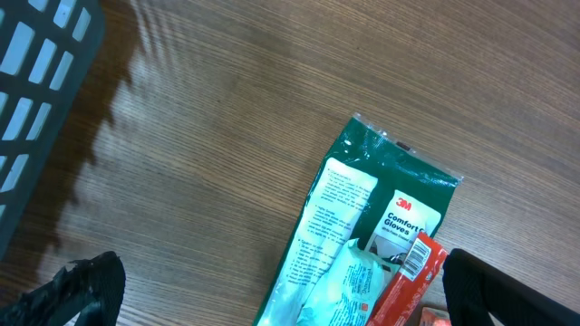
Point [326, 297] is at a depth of 24.3 cm.
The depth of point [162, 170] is 25.5 cm.
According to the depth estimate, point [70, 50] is 20.5 cm from the camera.
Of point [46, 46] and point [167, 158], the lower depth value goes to point [46, 46].
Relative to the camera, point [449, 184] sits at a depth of 29.1 cm.
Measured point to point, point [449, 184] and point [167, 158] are 26.9 cm apart.
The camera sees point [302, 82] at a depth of 27.5 cm.
